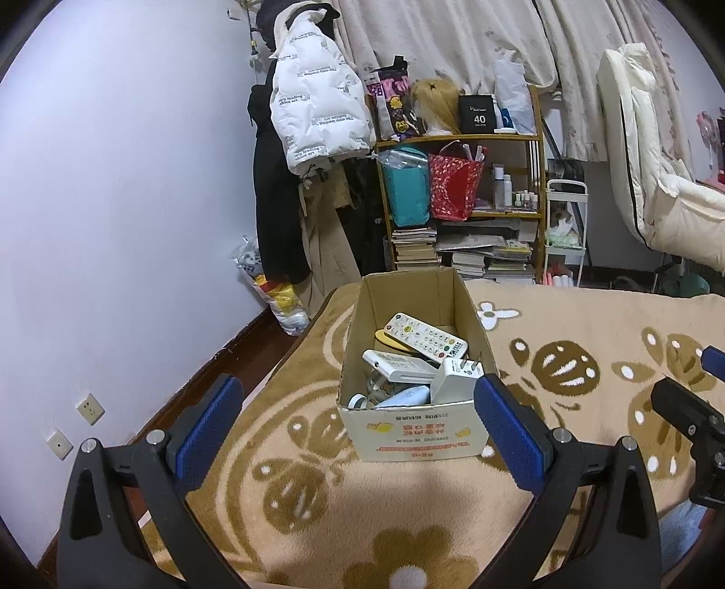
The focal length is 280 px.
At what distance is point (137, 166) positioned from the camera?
67.6cm

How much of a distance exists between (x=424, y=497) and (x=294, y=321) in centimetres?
109.4

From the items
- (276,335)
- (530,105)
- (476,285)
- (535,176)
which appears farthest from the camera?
(276,335)

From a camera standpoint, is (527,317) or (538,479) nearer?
(538,479)

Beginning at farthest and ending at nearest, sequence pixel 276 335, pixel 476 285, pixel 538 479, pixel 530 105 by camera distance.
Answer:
pixel 276 335
pixel 530 105
pixel 476 285
pixel 538 479

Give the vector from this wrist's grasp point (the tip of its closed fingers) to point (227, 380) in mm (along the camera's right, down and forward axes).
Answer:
(-49, -3, -36)

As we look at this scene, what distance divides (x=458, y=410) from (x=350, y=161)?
1201 millimetres

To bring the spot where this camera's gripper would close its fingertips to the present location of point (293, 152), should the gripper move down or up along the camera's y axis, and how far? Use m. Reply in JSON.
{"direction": "up", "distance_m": 0.470}

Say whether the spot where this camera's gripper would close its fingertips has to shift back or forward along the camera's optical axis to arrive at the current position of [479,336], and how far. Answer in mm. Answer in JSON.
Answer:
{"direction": "forward", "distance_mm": 151}

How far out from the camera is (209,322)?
1.056 metres

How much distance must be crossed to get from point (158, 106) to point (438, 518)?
1351mm

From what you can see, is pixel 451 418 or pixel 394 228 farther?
pixel 394 228

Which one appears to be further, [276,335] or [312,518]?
[276,335]

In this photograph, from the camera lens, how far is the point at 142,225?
0.743m

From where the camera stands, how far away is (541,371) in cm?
32.4

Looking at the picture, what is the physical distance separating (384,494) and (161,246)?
1028 mm

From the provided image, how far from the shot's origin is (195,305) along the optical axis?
0.987 meters

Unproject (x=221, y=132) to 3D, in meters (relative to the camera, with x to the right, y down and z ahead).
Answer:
(-0.604, -0.723, 0.976)

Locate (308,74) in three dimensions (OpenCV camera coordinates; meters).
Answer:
(-0.167, -0.744, 0.711)

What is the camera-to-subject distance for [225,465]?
0.287 meters

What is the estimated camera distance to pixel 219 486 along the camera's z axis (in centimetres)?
25.7

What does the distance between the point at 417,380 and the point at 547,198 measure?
1012 millimetres

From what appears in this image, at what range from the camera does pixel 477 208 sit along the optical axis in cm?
107.2

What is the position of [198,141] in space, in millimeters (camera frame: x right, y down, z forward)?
(-660, -640, 887)

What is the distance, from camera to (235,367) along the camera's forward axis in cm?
116.0

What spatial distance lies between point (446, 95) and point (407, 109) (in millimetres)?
171

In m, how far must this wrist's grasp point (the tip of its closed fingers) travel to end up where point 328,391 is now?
0.284
